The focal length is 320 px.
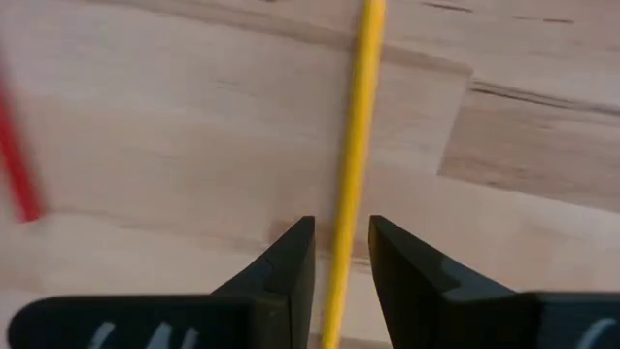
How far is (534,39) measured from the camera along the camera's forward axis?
11.6 centimetres

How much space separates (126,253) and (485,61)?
166 mm

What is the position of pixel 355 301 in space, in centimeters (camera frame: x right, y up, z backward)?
(2.1, -6.0, -14.8)

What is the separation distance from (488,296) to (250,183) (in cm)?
9.4

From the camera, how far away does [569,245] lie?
0.143 m

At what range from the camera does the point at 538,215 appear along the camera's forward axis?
138mm

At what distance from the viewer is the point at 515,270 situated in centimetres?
14.6

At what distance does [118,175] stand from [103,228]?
0.084ft

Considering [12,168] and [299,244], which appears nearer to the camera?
[299,244]

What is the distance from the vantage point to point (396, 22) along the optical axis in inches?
4.46

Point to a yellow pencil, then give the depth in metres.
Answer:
(354, 165), 0.125 metres

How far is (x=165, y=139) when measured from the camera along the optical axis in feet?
0.404

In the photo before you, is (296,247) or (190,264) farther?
(190,264)

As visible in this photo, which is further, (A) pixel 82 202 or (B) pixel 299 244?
(A) pixel 82 202

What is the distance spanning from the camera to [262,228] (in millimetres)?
135

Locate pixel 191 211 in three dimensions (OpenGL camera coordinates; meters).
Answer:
(-0.049, -0.015, -0.132)

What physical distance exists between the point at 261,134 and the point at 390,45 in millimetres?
59

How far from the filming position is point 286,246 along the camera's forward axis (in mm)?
80
